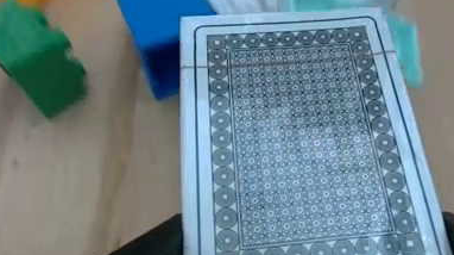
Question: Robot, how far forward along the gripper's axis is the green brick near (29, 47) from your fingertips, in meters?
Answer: 0.044m.

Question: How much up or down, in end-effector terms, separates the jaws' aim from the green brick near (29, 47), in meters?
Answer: 0.046m up in the wrist view.

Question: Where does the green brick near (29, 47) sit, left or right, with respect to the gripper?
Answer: I'd say left.

